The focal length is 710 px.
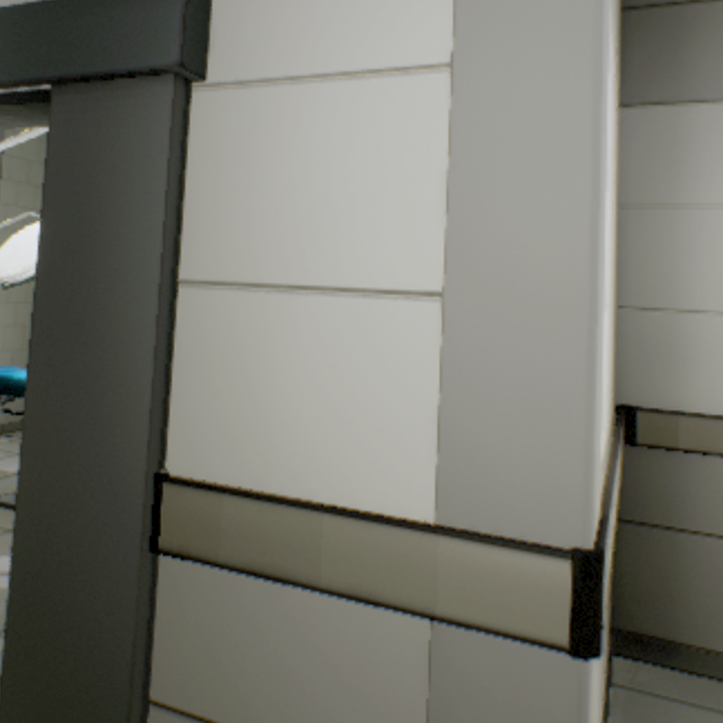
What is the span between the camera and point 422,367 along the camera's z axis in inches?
61.3

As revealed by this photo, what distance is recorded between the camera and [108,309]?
5.72 feet

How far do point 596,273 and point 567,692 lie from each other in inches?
30.6

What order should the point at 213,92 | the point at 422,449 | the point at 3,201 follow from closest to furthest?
the point at 422,449 → the point at 213,92 → the point at 3,201

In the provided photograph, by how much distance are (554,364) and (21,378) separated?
4526 millimetres

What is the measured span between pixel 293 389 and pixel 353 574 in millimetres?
404

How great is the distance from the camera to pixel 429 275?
154 centimetres

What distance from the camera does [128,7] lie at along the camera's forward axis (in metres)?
1.63

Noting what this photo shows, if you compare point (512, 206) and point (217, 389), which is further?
point (217, 389)

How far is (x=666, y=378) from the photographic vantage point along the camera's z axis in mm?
3543

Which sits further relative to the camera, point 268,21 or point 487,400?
point 268,21

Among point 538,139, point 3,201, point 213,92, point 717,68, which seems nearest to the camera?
point 538,139

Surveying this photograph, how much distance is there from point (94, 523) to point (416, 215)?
107cm

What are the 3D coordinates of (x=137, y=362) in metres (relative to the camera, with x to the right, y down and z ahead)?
(-0.55, -0.01, 1.72)

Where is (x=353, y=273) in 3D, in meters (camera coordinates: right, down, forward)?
(-0.02, -0.21, 1.59)

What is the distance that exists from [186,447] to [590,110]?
3.91 feet

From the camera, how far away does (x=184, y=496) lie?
1732mm

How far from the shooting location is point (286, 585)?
1705 millimetres

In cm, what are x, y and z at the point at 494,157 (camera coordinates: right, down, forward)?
(27, -43, 144)

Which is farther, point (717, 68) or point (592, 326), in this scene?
point (717, 68)

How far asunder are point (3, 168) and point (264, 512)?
659 centimetres

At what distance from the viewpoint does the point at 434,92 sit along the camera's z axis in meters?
1.50

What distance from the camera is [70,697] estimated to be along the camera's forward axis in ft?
6.04
